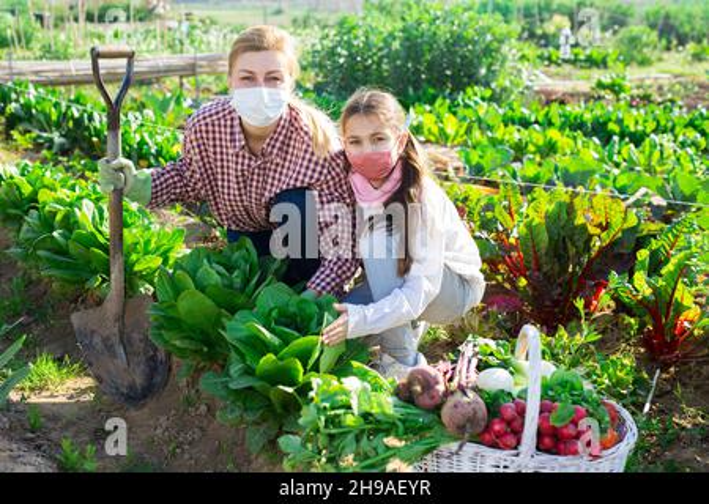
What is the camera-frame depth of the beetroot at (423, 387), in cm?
303.7
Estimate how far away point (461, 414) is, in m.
2.914
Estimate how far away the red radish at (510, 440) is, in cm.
289.5
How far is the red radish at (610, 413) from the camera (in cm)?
307.0
